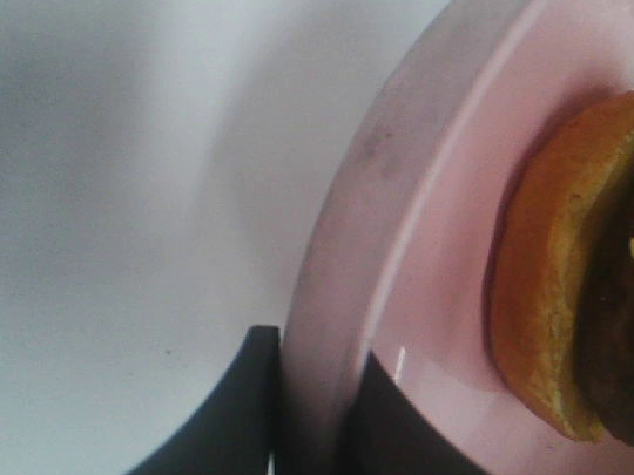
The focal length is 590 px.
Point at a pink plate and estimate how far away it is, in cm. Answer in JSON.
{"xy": [547, 35], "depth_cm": 13.4}
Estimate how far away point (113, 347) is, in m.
0.167
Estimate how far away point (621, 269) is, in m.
0.130
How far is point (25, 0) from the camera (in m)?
0.140
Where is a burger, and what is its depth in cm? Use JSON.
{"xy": [584, 282], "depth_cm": 13.6}
